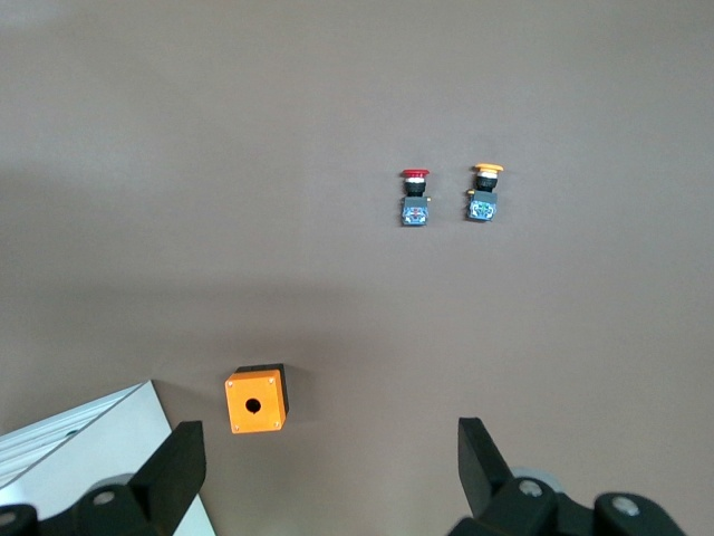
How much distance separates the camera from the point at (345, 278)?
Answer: 64.6 centimeters
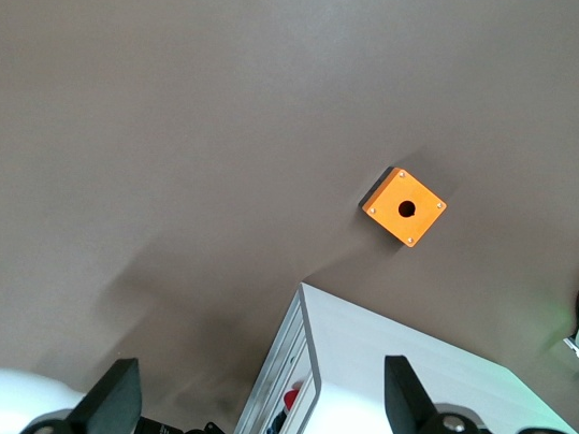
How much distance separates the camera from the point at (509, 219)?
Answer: 60.1 centimeters
